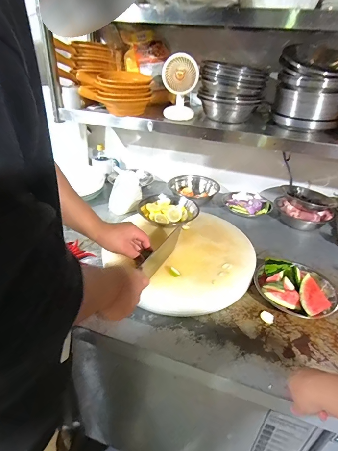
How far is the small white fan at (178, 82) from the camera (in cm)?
84.5
